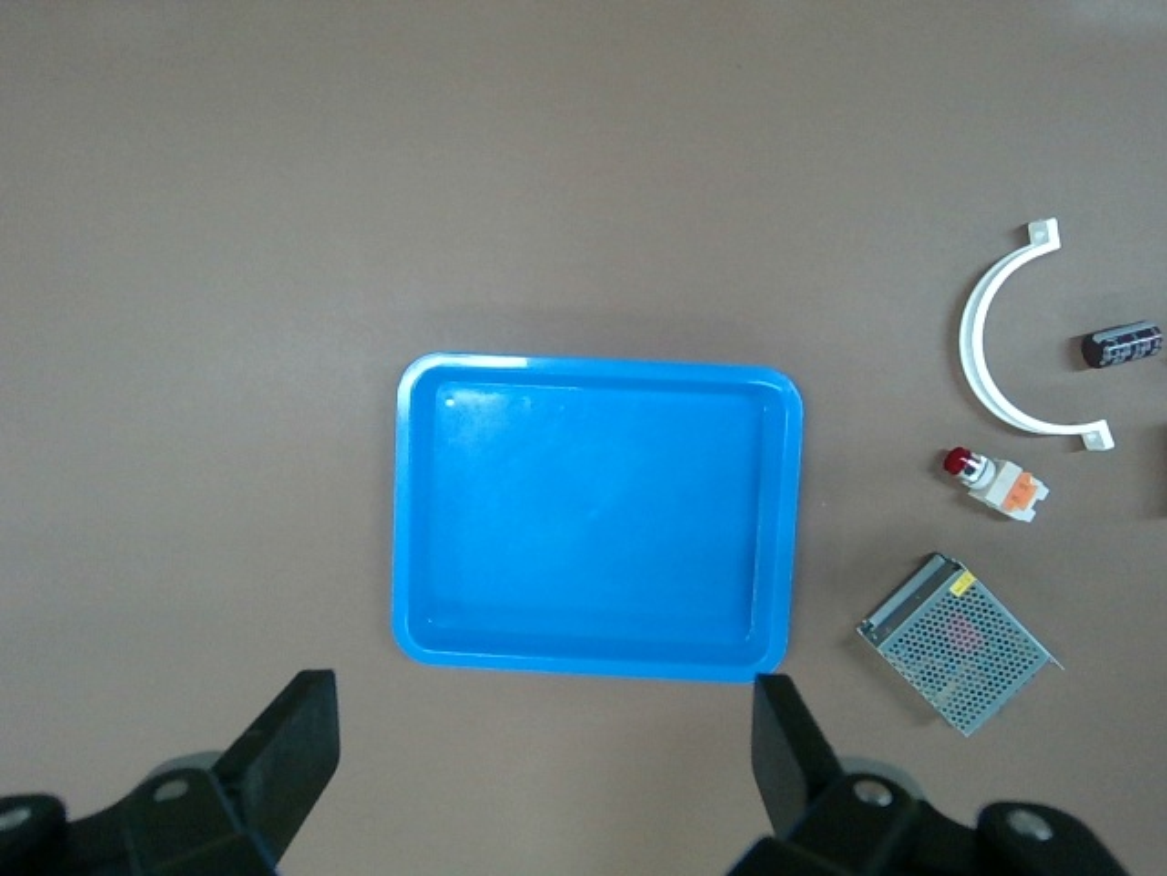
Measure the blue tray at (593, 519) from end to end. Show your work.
Physical size ~ 33.2 cm
Endpoints: (396, 507), (793, 526)
Size in pixels = sqrt((793 - 396)**2 + (526 - 507)**2) = 397 px
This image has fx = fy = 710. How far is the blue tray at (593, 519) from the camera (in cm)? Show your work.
Depth = focal length * physical size / size in pixels = 710 * 33.2 / 397 = 59.4 cm
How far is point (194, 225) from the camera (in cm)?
60.4
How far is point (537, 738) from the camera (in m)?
0.630
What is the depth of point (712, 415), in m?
0.607
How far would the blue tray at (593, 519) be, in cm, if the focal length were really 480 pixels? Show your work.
Depth = focal length * physical size / size in pixels = 480 * 33.2 / 397 = 40.1 cm
